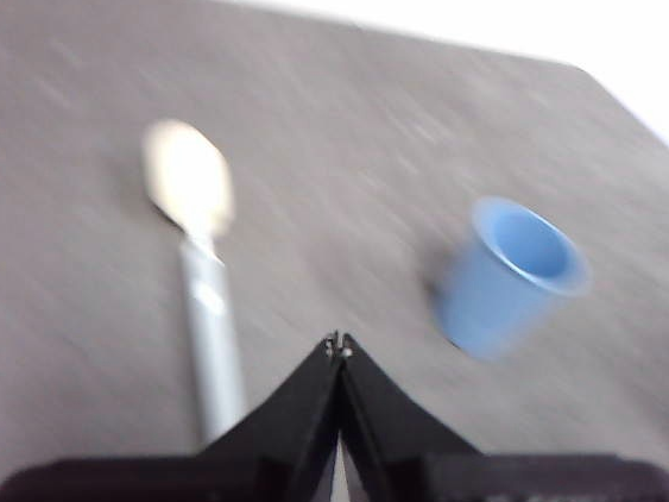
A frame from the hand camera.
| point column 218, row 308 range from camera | 380mm |
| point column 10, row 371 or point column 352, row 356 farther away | point column 10, row 371 |
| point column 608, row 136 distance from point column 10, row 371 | 913mm |
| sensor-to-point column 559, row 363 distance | 490mm |
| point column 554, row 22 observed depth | 996mm |
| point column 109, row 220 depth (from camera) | 429mm |
